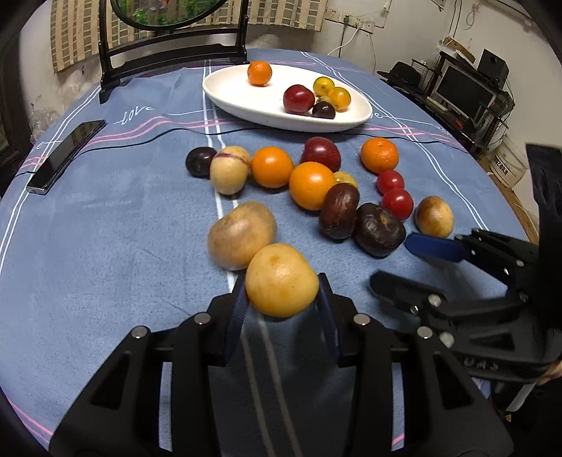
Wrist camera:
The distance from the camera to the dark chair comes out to 34.5 centimetres.
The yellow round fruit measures 3.5 centimetres across.
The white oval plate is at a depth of 29.3 centimetres.
